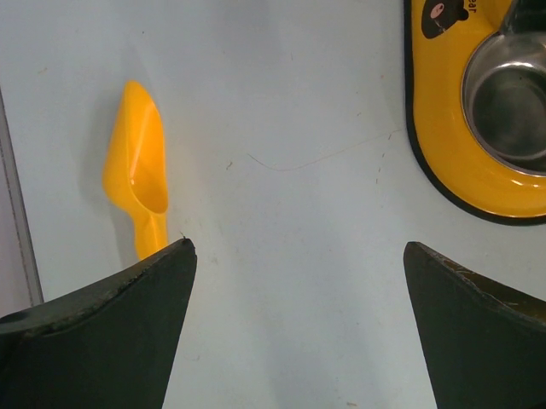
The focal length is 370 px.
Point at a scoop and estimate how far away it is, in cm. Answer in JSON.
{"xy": [135, 168], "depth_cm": 31.5}
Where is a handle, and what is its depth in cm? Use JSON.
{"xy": [149, 225], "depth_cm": 31.5}
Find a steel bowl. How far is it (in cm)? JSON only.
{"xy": [542, 80], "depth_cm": 34.5}
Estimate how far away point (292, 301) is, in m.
0.34
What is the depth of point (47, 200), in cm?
35.9
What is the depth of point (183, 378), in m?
0.34
